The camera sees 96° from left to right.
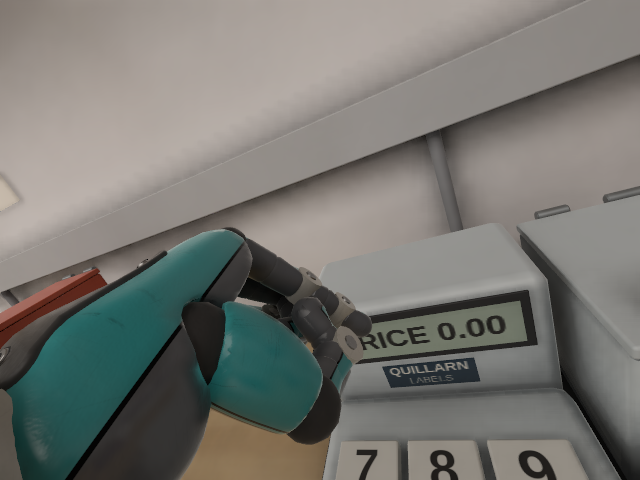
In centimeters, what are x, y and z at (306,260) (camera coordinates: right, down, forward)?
(-2.3, 3.4, 48.9)

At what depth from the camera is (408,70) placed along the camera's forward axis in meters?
0.34

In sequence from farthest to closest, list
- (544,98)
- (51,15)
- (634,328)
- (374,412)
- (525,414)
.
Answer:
1. (51,15)
2. (544,98)
3. (374,412)
4. (525,414)
5. (634,328)

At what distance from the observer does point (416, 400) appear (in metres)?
0.24

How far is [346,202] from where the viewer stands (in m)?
0.43

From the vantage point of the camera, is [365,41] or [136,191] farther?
[136,191]

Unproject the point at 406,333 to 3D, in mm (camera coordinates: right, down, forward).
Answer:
(65, 70, 217)

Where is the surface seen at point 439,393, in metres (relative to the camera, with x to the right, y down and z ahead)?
(0.098, 0.126, 0.239)

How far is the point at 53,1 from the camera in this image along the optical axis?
399 mm

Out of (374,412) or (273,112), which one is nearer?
(374,412)

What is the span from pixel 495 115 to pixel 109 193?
614mm

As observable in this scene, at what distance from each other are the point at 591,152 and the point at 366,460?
15.79 inches

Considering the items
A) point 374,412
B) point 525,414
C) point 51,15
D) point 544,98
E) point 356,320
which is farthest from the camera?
point 51,15

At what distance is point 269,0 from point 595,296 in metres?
0.42

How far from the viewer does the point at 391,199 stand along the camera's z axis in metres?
0.41

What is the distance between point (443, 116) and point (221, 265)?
0.32 metres

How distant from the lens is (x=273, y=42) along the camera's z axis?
360 millimetres

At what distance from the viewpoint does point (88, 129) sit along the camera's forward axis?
1.558 feet

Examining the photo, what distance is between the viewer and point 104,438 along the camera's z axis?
0.118ft

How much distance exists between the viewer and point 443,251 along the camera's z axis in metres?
0.25

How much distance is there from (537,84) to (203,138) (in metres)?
0.42

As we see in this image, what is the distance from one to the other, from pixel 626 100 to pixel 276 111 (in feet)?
1.29

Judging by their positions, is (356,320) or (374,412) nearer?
(356,320)
